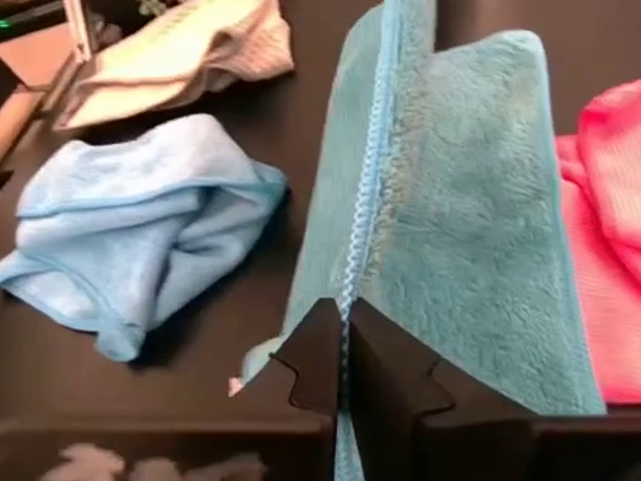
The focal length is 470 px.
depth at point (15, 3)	62.3 centimetres
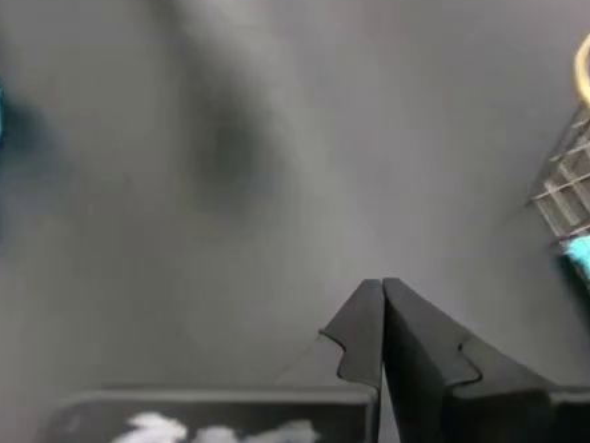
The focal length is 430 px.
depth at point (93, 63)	33.2 centimetres
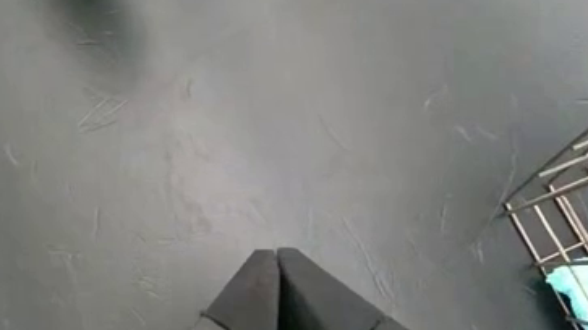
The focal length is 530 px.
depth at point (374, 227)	27.7 centimetres
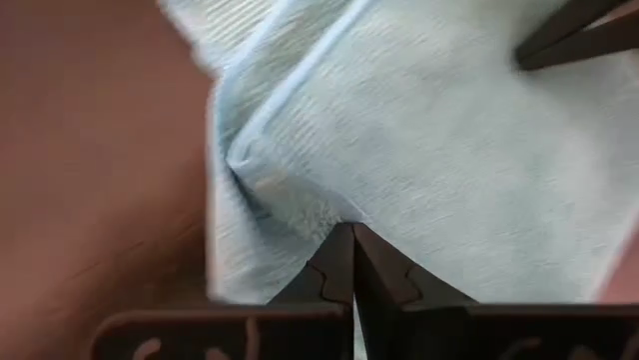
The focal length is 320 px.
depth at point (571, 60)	10.9 centimetres
